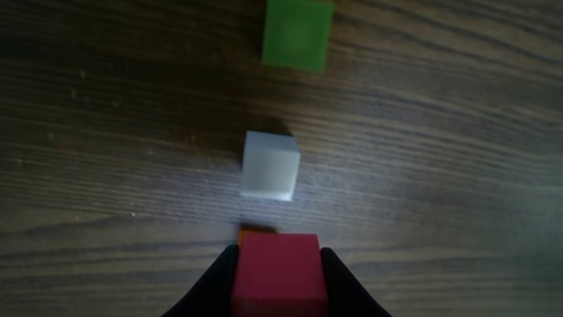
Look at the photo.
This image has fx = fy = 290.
- What's the grasp width for the white cube at (270, 165)? Report lengths in inches. Digits only.
= 1.0
- distance camera the white cube at (270, 165)
Report lengths in inches. Digits only.
= 5.3
- Which is at less depth: the pink cube at (277, 281) or the green cube at (299, 33)?
= pink cube
